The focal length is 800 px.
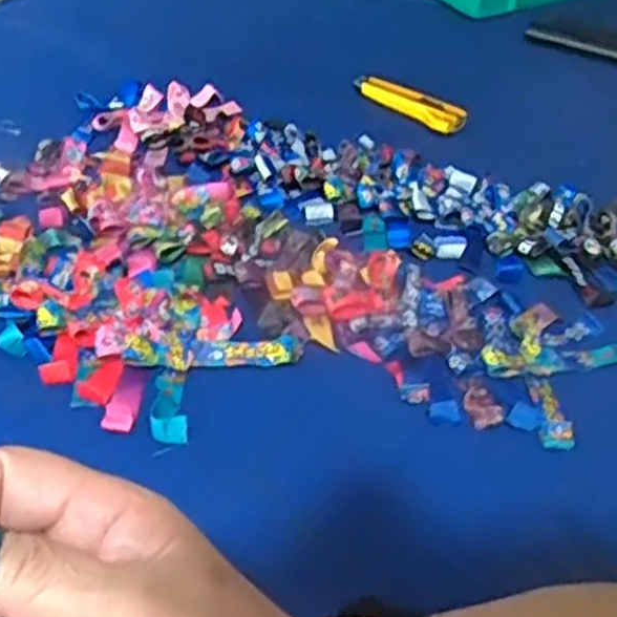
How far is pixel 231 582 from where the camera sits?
242 mm

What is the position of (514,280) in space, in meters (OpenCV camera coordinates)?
(0.169, -0.023, 0.654)

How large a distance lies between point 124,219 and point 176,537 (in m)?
0.503

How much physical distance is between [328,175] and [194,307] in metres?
0.218

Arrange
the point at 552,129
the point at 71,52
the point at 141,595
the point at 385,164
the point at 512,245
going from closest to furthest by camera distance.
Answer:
the point at 141,595 → the point at 512,245 → the point at 385,164 → the point at 71,52 → the point at 552,129

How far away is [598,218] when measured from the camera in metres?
0.705

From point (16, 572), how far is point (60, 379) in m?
0.374

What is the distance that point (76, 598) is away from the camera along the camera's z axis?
0.213 meters

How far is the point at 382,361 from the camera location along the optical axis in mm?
583

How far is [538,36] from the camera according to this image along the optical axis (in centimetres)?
100.8

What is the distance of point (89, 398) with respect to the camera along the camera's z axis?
56.3 centimetres

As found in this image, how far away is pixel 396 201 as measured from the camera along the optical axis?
0.730 m

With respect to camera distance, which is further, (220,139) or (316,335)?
(220,139)

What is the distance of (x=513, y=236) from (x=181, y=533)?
0.509 m

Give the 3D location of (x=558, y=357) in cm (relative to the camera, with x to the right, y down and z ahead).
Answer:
(18.6, 3.6, 59.5)

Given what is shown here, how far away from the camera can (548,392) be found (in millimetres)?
568

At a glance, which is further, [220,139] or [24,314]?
[220,139]

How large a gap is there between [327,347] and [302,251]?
12.0cm

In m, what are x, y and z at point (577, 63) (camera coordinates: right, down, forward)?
(0.335, -0.305, 1.000)

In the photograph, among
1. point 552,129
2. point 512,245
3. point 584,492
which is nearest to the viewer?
point 584,492

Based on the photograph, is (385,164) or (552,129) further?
(552,129)

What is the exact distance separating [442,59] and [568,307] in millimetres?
668

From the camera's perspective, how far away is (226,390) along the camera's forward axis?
57.9 centimetres
